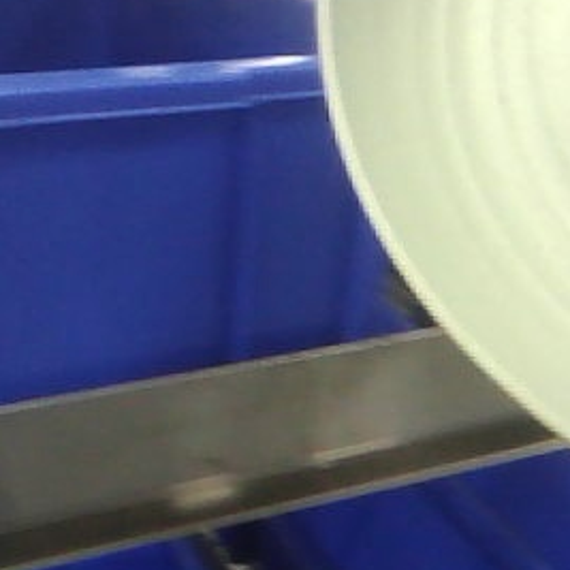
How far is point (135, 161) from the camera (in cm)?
47.6
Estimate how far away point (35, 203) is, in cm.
46.7
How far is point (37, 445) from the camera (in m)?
0.52
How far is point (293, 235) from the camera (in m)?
0.53
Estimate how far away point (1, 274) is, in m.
0.48
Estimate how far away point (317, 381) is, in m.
0.56
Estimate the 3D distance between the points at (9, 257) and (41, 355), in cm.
5.4
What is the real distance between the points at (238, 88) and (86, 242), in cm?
9.8
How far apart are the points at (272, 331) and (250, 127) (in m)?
0.12
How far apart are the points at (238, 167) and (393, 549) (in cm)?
47.9
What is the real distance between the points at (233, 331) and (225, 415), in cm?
4.5
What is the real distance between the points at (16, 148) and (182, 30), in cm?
31.7
